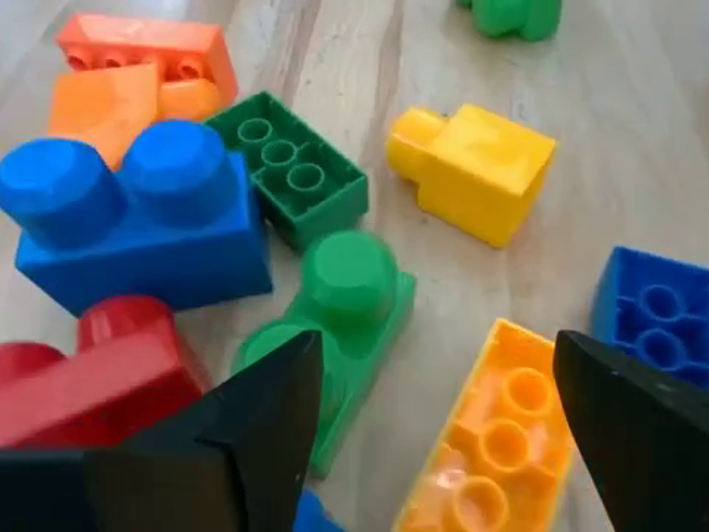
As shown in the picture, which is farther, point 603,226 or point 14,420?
point 603,226

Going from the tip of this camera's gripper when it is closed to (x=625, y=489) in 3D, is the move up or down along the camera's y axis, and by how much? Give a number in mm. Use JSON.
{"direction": "down", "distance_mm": 18}

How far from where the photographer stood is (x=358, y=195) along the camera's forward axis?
169 mm

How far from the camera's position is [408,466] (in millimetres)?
134

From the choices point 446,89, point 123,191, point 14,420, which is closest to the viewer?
point 14,420

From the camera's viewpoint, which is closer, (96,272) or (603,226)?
(96,272)

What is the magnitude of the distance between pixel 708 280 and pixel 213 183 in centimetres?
14.6

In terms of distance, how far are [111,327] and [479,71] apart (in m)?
0.194

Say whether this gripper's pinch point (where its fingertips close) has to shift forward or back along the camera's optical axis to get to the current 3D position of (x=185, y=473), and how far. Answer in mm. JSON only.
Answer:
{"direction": "back", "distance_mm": 56}

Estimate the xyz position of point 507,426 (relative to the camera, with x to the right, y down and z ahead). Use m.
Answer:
(0.037, 0.039, 0.114)

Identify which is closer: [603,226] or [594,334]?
[594,334]

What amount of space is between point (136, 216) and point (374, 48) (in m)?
0.161

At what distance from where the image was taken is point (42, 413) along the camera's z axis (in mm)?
114

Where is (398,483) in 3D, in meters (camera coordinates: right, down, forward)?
(0.012, 0.061, 0.132)

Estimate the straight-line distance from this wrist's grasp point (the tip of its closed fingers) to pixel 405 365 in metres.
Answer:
0.044

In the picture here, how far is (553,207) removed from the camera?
0.594 ft

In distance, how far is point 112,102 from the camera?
178mm

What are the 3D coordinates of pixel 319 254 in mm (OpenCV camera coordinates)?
(-9, -3, 127)

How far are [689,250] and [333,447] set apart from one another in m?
0.146

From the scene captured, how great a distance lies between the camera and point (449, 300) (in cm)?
16.2

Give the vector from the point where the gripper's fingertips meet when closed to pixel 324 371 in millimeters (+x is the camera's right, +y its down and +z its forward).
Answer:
(-27, 7, 12)

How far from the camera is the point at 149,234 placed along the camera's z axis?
0.133 meters

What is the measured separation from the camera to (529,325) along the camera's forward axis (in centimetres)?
15.5

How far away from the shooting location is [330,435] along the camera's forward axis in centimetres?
12.4

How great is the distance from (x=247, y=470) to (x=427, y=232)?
125 mm

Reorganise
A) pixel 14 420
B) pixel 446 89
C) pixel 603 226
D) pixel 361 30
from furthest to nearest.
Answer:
pixel 361 30
pixel 446 89
pixel 603 226
pixel 14 420

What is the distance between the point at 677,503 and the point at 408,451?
8.1 cm
